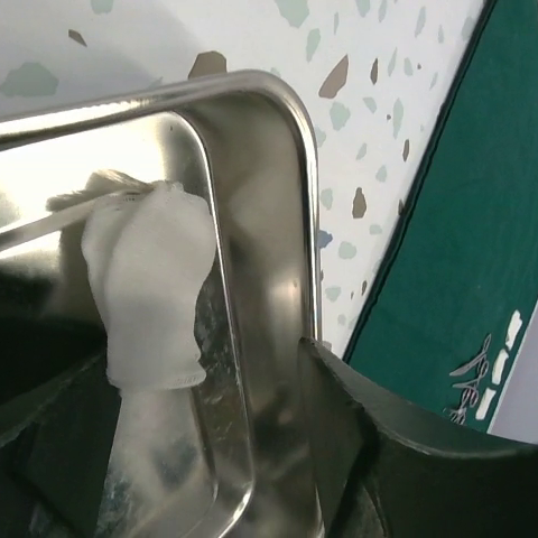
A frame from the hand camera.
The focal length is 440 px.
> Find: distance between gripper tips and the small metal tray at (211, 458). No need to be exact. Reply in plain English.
The small metal tray at (211, 458) is located 9 cm from the end effector's fingertips.
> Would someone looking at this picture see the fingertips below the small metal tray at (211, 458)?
No.
